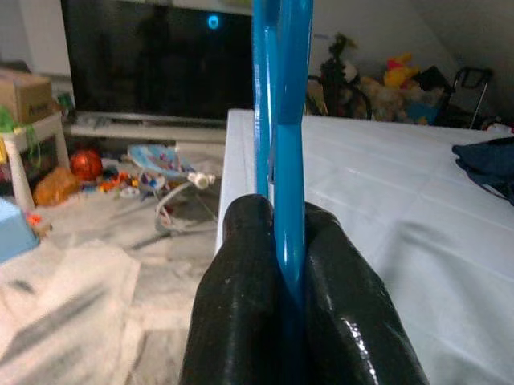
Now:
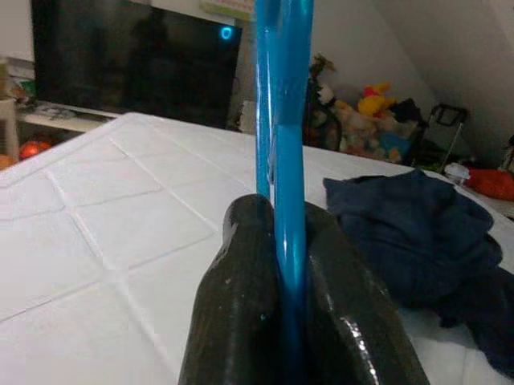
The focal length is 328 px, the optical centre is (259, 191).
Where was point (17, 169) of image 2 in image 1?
[222, 164]
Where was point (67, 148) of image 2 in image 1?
[231, 144]
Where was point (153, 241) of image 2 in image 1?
[374, 205]
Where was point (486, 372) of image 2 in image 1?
out of view
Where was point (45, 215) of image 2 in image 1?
hidden
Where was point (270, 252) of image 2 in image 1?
on the gripper
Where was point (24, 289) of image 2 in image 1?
hidden
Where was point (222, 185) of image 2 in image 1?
[365, 161]
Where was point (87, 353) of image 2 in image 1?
[426, 274]
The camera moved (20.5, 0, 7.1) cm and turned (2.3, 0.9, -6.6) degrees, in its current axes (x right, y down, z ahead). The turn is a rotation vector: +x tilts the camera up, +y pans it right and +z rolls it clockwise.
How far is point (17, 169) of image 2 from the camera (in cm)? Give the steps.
Match in image 1: (222, 164)
Lens distortion: small
With the camera's turn undone = (222, 164) rotated by (-2.3, -0.9, 6.6) degrees = (219, 173)
Disparity in x = 219 − 17 = 202 px
Pixels from centre = 219 − 259 = -40 px
Depth = (focal length × move right − pixels from centre × move ahead) / disparity = (328 × 20.5 − (-40) × 7.1) / 202 = (6724 − (-284)) / 202 = 7008 / 202 = 34.7 cm
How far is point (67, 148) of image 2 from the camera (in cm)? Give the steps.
Match in image 1: (231, 144)
Lens distortion: small
With the camera's turn undone = (231, 144) rotated by (-2.3, -0.9, 6.6) degrees = (231, 154)
Disparity in x = 231 − 67 = 164 px
Pixels from centre = 231 − 259 = -28 px
Depth = (focal length × move right − pixels from centre × move ahead) / disparity = (328 × 20.5 − (-28) × 7.1) / 164 = (6724 − (-198.8)) / 164 = 6922.8 / 164 = 42.2 cm
